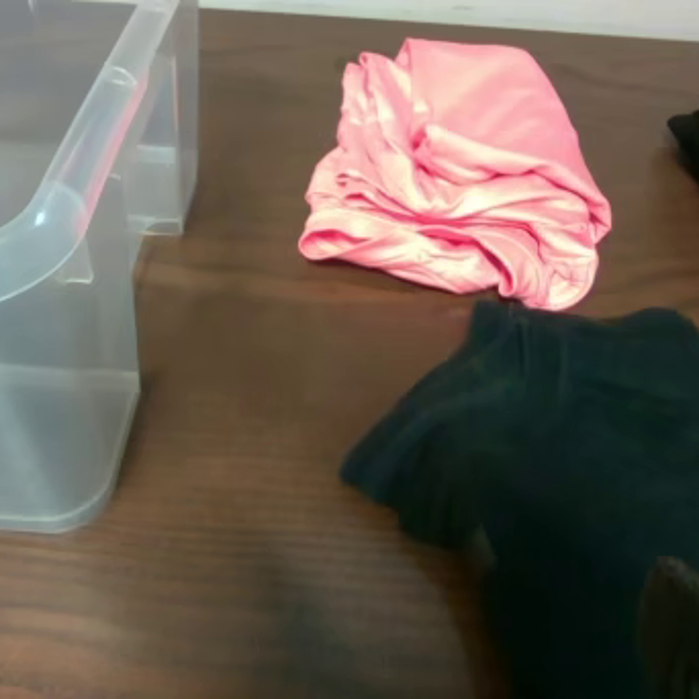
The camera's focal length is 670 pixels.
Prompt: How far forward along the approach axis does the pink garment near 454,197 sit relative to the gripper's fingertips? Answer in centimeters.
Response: Roughly 25.6 centimeters

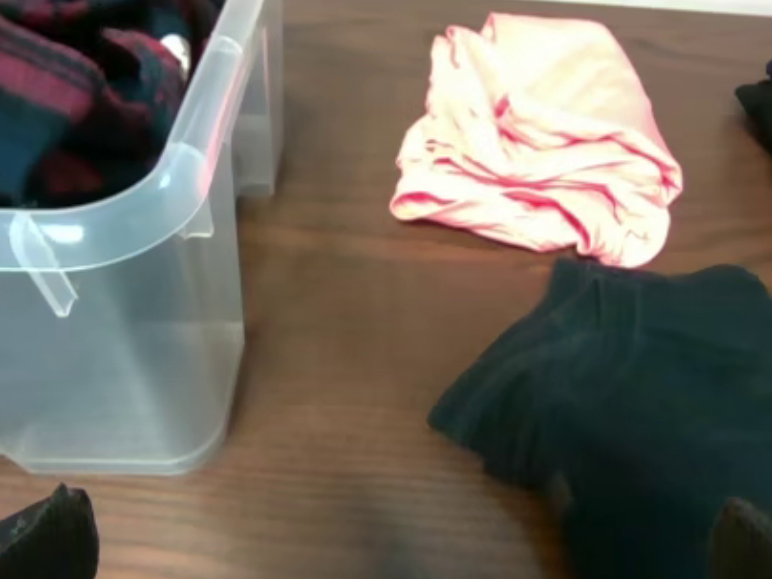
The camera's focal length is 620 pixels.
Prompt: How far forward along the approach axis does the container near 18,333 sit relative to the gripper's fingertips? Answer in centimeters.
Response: Roughly 6.8 centimeters

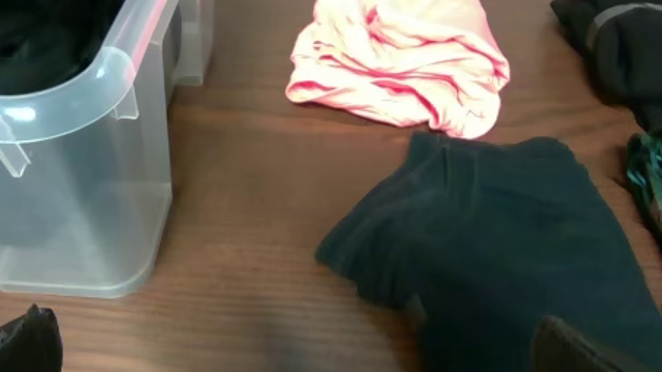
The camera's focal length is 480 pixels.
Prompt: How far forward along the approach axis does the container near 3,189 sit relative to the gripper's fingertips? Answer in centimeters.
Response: Roughly 6.8 centimeters

